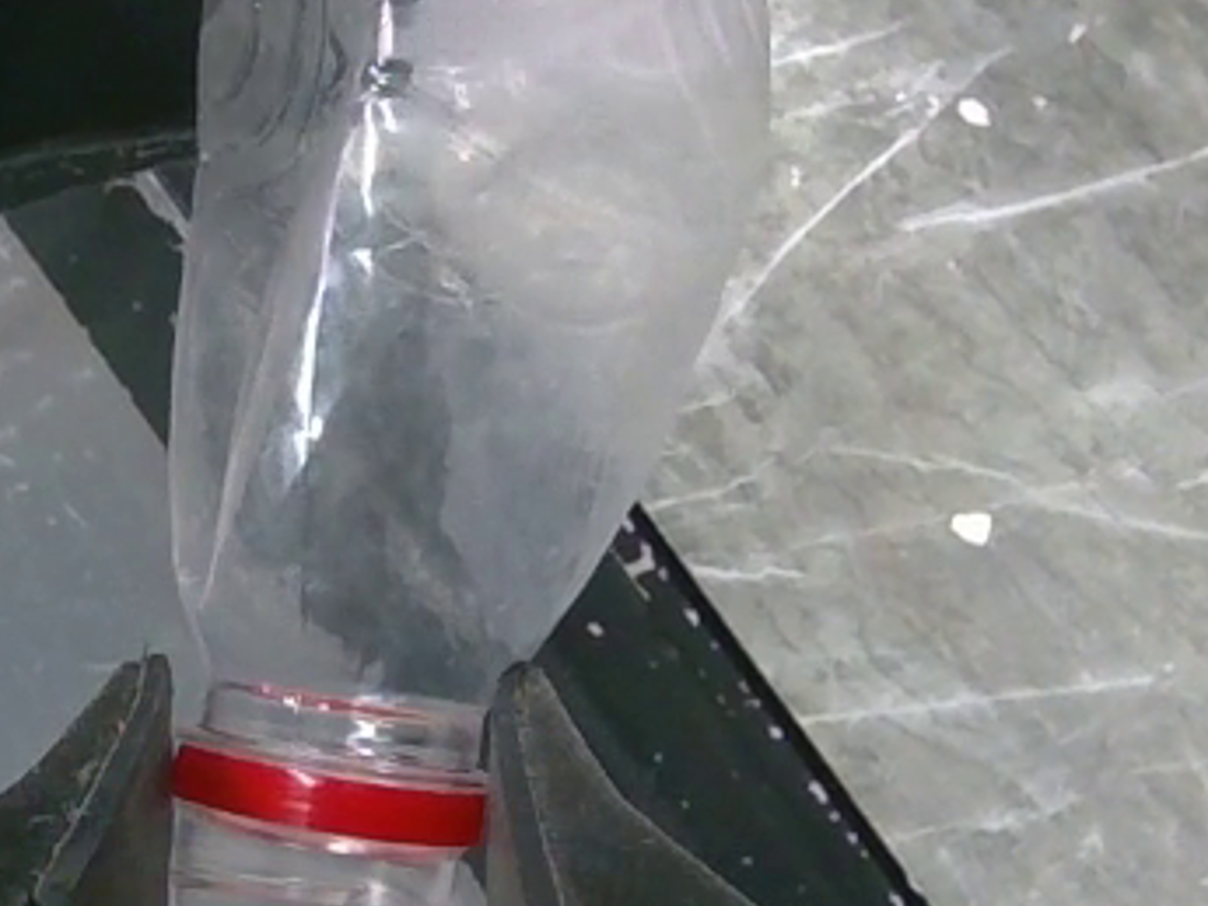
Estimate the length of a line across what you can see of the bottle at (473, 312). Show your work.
Real size ≈ 4.8 cm
Endpoints: (185, 289), (705, 331)
Apparent size = √((705 - 185)² + (331 - 289)²) = 522 px
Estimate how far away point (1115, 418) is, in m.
0.380
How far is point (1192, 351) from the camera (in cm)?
36.9
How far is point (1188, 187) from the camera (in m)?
0.361
